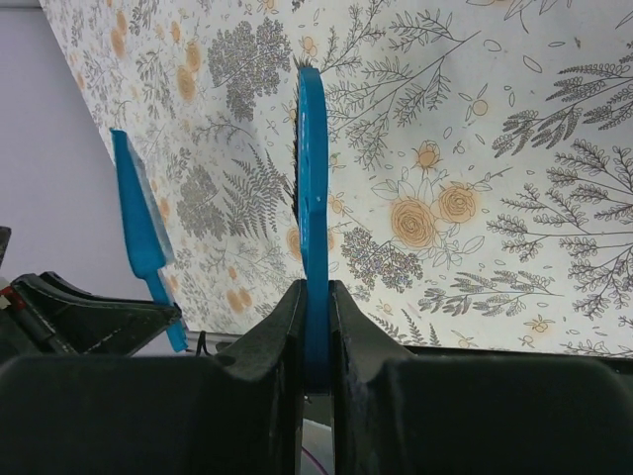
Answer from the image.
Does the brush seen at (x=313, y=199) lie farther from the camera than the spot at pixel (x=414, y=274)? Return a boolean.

False

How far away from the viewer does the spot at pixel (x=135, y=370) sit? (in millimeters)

Approximately 33 millimeters.

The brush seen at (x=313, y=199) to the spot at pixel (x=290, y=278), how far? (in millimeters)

Approximately 302 millimeters.

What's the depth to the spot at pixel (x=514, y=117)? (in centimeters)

Approximately 22.0 centimeters.

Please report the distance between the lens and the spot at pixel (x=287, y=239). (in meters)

Approximately 0.423 meters.

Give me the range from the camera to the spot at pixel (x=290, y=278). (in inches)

Approximately 17.6 inches.

